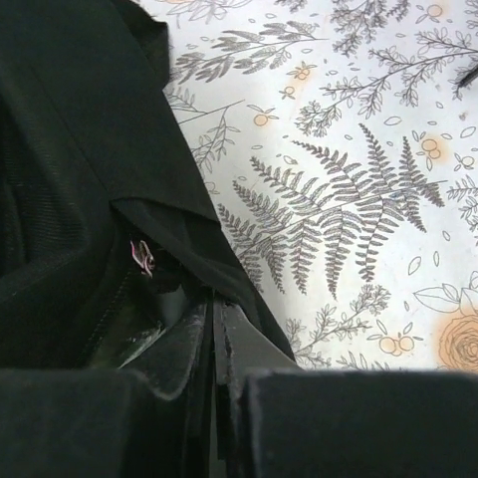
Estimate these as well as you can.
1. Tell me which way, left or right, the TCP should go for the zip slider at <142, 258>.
left
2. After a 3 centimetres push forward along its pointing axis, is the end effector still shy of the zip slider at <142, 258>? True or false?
False
